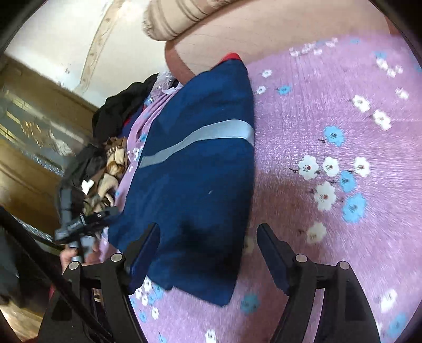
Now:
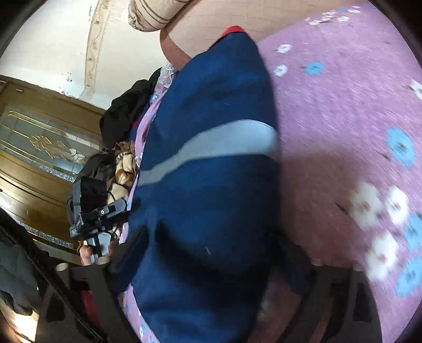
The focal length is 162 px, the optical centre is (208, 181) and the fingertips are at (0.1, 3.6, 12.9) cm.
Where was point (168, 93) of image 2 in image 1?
[175, 97]
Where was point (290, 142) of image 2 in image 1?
[261, 136]
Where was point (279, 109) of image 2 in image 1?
[256, 116]
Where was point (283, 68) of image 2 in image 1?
[262, 88]
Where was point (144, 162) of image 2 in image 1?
[146, 150]
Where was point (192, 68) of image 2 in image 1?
[199, 79]
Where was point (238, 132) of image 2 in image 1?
[228, 127]
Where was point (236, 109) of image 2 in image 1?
[228, 114]
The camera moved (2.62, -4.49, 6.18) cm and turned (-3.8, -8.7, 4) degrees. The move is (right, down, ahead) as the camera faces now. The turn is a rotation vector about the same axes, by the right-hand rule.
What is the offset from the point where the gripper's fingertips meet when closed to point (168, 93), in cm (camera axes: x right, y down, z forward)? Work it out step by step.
In image 1: (175, 97)
Lens distortion: noticeable, but triangulation still works here
Without the rotation = (175, 97) rotated by (3.8, 8.7, -4) degrees = (193, 87)
Disparity in x = 193 − 168 = 25 px
Pixels from centre = 193 − 208 = -15 px
Depth = (focal length × move right − pixels from centre × move ahead) ÷ disparity = (162 × 2.62 − (-15) × 6.18) ÷ 25 = (424.44 − (-92.7)) ÷ 25 = 517.14 ÷ 25 = 20.7 cm
Right of the camera ≈ -5.8 cm
Down from the camera ≈ -12.8 cm
From the fingertips = (right, down, depth) − fingertips = (-5.8, -12.8, 20.7) − (0.1, 3.6, 12.9) = (-5.9, -16.4, 7.8) cm
Between the fingers? no
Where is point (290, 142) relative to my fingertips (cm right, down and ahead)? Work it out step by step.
In image 1: (261, 136)
Lens distortion: noticeable, but triangulation still works here
Without the rotation = (261, 136) rotated by (3.8, 8.7, -4) degrees = (287, 116)
Disparity in y = 116 − 142 = -26 px
Pixels from centre = 116 − 181 = -65 px
Depth = (focal length × move down − pixels from centre × move ahead) ÷ disparity = (162 × (-4.49) − (-65) × 6.18) ÷ (-26) = (-727.38 − (-401.7)) ÷ (-26) = -325.68 ÷ (-26) = 12.5 cm
Right of the camera ≈ 7.2 cm
Down from the camera ≈ -3.4 cm
From the fingertips = (right, down, depth) − fingertips = (7.2, -3.4, 12.5) − (0.1, 3.6, 12.9) = (7.1, -7.0, -0.4) cm
Between the fingers? no
